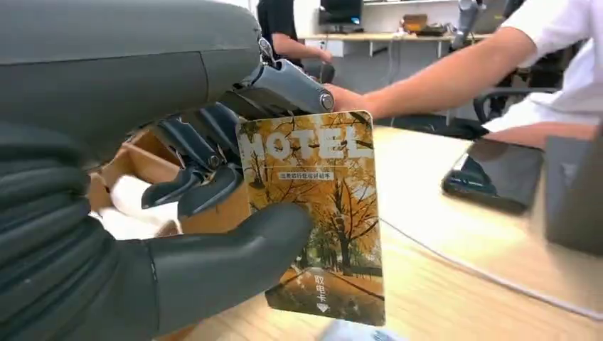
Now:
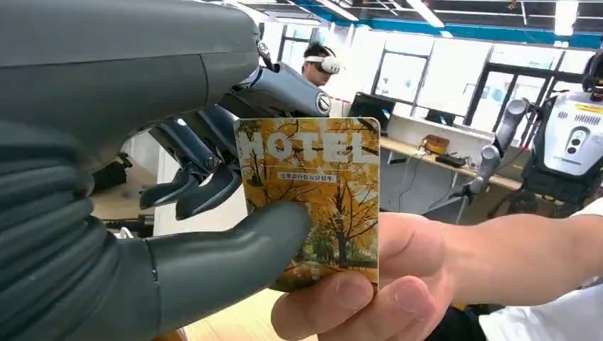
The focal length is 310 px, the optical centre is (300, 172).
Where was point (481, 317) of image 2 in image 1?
[485, 123]
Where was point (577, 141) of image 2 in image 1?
out of view
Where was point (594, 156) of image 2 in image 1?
out of view
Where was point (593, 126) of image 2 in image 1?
out of view
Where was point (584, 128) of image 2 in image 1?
out of view
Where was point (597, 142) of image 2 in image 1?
out of view
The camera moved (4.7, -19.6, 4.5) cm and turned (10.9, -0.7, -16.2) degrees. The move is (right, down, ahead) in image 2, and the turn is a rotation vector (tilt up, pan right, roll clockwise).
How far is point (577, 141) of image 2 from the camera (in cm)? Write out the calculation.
Match in image 1: out of view, so can't triangulate
Depth by eye ≈ 134.7 cm
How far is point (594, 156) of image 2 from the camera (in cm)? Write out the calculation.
Match in image 1: out of view, so can't triangulate
Depth by eye ≈ 132.6 cm
